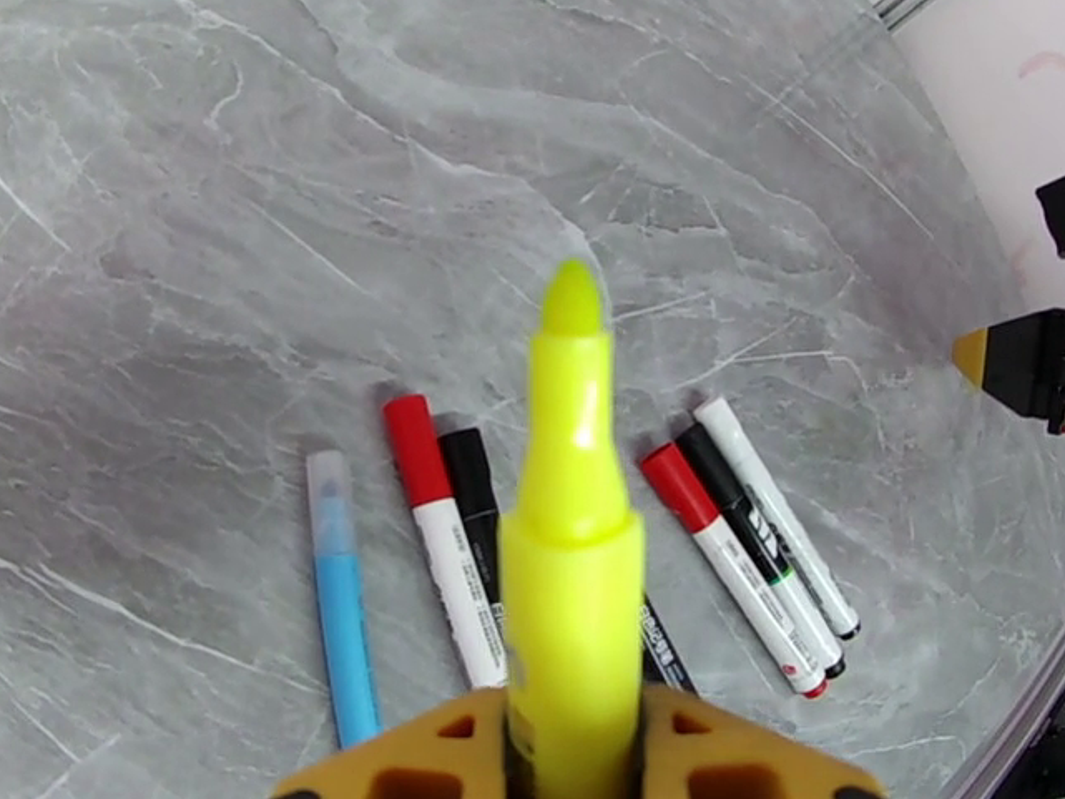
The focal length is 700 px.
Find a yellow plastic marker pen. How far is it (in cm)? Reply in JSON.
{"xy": [570, 540], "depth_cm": 6.4}
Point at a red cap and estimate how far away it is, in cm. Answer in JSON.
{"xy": [409, 422], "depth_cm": 23.9}
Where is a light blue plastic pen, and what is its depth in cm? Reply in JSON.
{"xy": [326, 467], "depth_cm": 22.5}
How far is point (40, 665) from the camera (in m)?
0.153
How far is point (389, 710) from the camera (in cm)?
21.2
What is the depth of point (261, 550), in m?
0.210
